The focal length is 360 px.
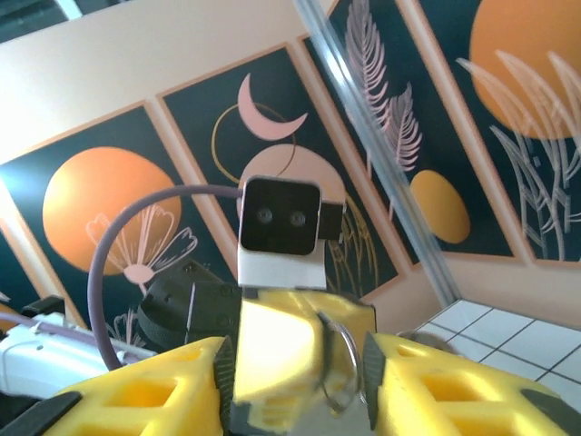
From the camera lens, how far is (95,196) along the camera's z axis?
2.384ft

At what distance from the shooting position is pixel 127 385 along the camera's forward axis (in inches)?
2.68

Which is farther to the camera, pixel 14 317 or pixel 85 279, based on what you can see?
pixel 85 279

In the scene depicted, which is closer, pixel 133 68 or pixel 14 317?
pixel 14 317

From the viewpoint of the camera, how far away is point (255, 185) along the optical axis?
0.630 feet

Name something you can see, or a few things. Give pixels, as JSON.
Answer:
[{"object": "ring", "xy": [349, 363]}]

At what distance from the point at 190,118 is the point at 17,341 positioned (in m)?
0.566

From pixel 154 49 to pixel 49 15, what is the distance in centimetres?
228.5

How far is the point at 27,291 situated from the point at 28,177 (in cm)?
22.2

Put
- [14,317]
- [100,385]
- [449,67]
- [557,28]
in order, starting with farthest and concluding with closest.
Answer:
1. [449,67]
2. [557,28]
3. [14,317]
4. [100,385]

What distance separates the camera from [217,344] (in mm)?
83

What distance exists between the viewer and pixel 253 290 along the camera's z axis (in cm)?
16.7

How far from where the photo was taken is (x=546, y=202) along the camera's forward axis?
546 millimetres

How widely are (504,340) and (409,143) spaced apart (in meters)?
0.425

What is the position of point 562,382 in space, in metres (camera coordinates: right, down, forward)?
(0.382, 0.226, 0.498)

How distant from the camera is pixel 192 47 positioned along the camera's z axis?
778 millimetres

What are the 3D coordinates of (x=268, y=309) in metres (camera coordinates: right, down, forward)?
(-0.007, 0.029, 0.121)

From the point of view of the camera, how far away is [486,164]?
61.5 cm
